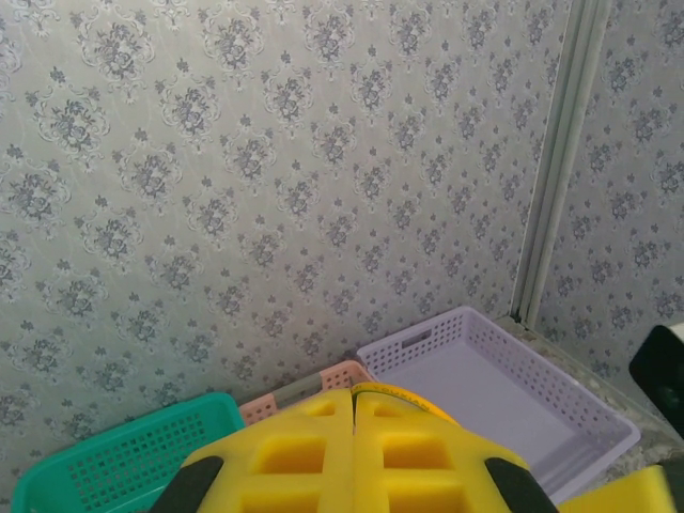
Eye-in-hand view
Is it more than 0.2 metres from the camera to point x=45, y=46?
Yes
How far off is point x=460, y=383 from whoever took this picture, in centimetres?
73.8 centimetres
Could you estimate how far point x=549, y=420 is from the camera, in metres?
0.664 metres
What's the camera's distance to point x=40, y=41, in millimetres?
383 millimetres
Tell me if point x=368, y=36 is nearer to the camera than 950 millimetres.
Yes
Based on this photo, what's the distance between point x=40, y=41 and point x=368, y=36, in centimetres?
34.7 centimetres
